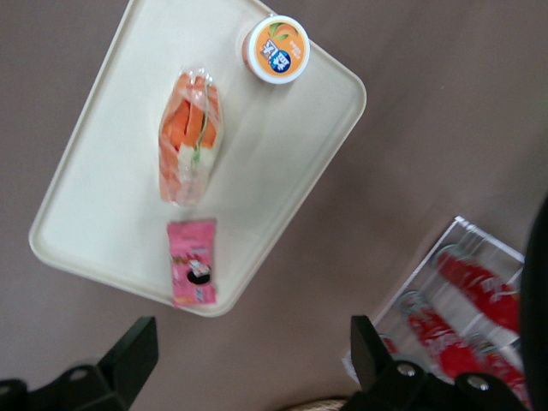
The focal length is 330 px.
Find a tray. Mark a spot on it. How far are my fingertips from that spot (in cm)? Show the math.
Where the fingertips would meet: pixel (257, 319), depth: about 15.5 cm
Tray: pixel (98, 229), depth: about 40.1 cm
Ahead = object depth - fingertip depth = 40.1 - 15.5 = 24.6 cm
Right of the fingertips: about -21.0 cm
Down from the fingertips: about -2.5 cm
Total distance = sqrt(ahead^2 + right^2 + down^2) = sqrt(24.6^2 + (-21.0)^2 + (-2.5)^2) = 32.4 cm
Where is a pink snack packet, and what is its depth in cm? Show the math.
Location: (191, 237)
Edges: (171, 265), (211, 262)
Apparent span = sqrt((211 - 171)^2 + (265 - 262)^2) = 40 px
Actual span: about 4.9 cm
Distance = focal length * actual span / apparent span = 330 * 4.9 / 40 = 40.4 cm
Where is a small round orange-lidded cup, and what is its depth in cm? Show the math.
Location: (276, 44)
Edges: (254, 26), (301, 73)
Apparent span = sqrt((301 - 254)^2 + (73 - 26)^2) = 66 px
Actual span: about 5.4 cm
Distance = focal length * actual span / apparent span = 330 * 5.4 / 66 = 27.0 cm
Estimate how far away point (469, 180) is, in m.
0.478
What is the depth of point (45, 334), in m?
0.448
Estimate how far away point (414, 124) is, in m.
0.425
